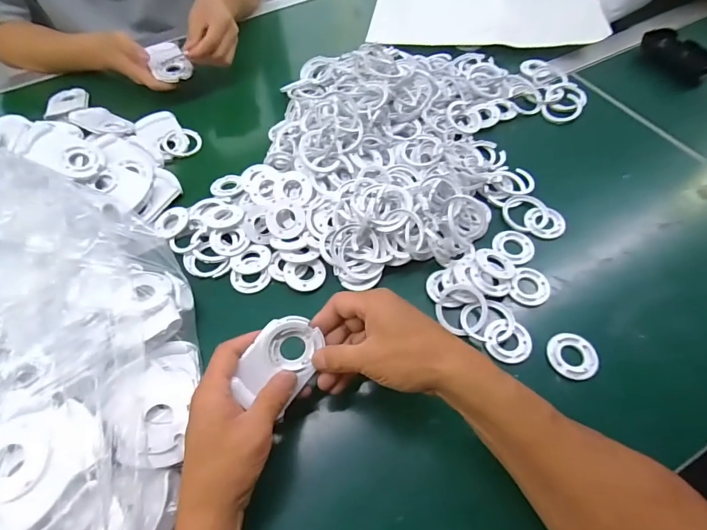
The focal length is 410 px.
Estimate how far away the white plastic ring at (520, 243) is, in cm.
45.2
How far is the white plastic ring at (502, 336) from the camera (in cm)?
39.2
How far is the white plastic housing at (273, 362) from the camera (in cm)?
33.7
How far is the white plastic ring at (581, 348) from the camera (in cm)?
38.4
